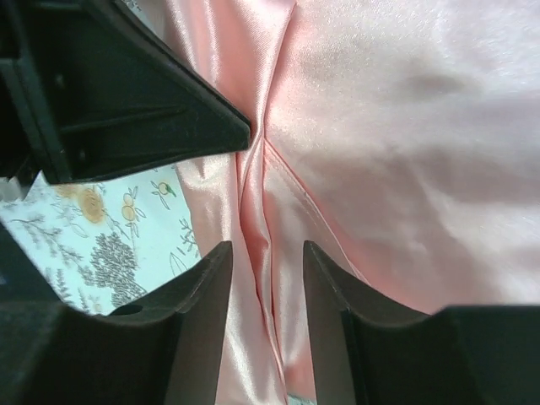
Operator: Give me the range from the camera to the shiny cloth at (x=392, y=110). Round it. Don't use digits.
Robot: fourteen centimetres
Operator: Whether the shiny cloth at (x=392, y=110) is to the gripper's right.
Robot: yes
